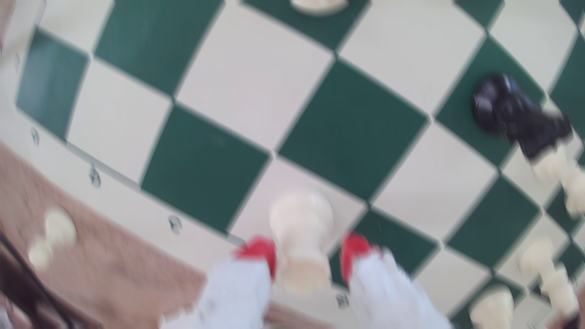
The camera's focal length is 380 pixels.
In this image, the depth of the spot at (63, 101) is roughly 10.0 cm.
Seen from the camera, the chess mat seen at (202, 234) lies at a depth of 12.3 cm.
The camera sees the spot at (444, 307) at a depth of 14.4 cm.
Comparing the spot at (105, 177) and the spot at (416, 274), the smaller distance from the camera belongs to the spot at (105, 177).
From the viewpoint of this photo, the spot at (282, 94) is 10.3 cm away.
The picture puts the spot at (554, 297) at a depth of 10.7 cm.
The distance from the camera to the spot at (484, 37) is 9.6 cm.
